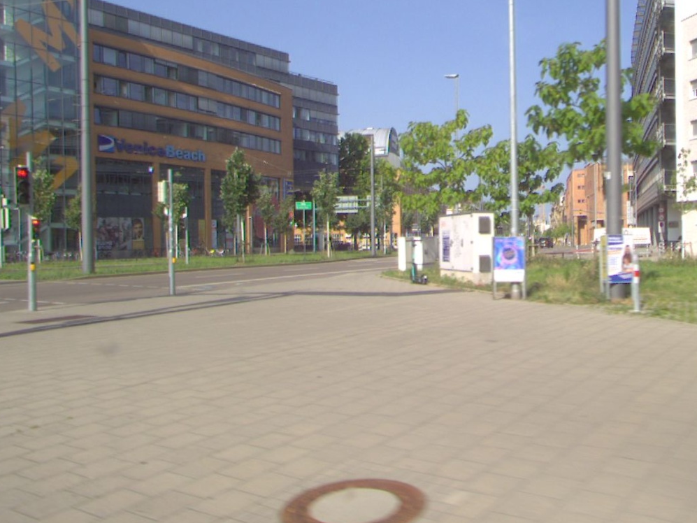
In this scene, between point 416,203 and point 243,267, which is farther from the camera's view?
point 243,267

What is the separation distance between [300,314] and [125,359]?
444 centimetres

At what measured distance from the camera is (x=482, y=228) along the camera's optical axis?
17322 millimetres

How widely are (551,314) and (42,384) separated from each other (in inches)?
288

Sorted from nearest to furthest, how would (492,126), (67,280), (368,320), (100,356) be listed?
1. (100,356)
2. (368,320)
3. (492,126)
4. (67,280)

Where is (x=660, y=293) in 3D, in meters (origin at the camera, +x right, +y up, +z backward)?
(6.85, -0.69, -14.26)

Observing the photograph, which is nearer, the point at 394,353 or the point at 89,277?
the point at 394,353

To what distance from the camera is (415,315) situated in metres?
11.6

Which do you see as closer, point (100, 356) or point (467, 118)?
point (100, 356)

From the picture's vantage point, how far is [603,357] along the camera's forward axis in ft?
23.3

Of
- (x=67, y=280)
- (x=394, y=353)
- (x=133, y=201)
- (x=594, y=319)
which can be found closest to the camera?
(x=394, y=353)

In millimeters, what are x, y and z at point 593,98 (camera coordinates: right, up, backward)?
(5790, 3718, -15518)

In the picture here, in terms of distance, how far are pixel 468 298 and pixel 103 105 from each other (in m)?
71.4

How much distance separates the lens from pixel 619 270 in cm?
1234

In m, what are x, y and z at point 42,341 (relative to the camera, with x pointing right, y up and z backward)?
(-4.25, -1.08, -10.51)

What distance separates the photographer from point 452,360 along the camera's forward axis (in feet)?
24.2

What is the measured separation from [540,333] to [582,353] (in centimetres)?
152

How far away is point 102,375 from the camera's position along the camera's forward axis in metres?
7.65

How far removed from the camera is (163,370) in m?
7.68

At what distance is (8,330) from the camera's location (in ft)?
39.9

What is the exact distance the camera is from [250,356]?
326 inches

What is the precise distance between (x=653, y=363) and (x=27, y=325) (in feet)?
34.4

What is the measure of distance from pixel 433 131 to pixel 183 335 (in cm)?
1609
